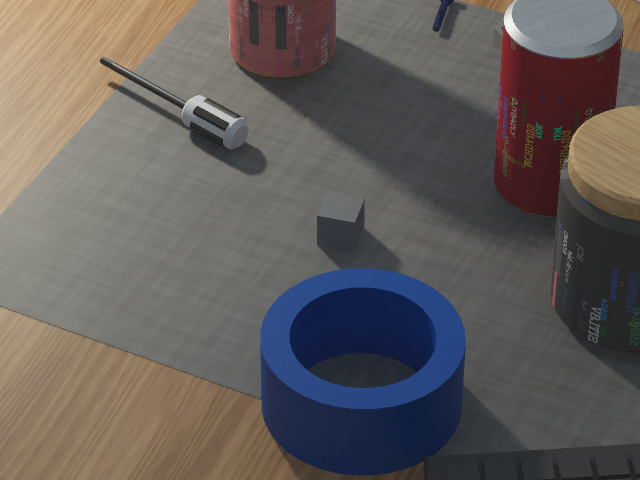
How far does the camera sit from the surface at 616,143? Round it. about 4 feet
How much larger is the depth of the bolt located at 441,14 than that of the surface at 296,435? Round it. about 1 foot
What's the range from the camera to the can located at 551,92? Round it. about 4 feet
